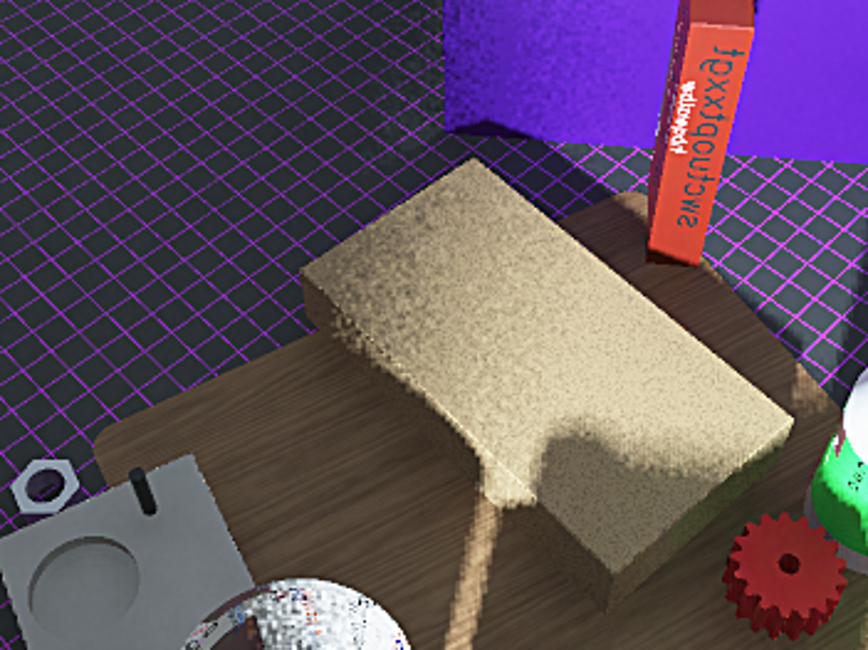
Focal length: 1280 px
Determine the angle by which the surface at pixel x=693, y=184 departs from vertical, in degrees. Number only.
0
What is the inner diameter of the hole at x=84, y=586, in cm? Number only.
4.4
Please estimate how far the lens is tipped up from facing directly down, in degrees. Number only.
36
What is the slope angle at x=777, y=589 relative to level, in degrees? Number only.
0
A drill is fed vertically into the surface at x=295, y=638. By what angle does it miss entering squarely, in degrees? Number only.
86
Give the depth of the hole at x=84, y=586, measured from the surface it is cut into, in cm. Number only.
0.7
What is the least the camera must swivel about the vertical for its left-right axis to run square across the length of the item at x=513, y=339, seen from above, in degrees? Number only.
40
